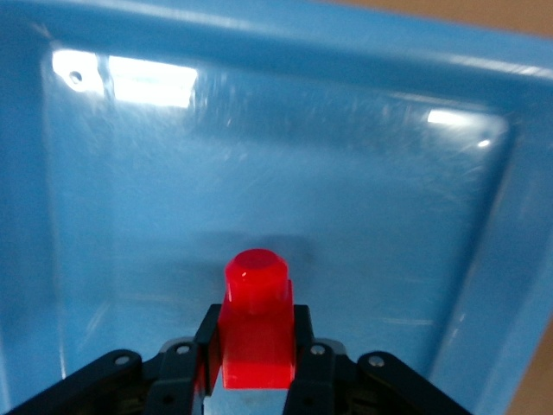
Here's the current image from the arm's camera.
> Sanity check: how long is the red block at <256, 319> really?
about 5.6 cm
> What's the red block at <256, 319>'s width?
about 3.0 cm
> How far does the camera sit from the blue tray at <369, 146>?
about 15.5 cm
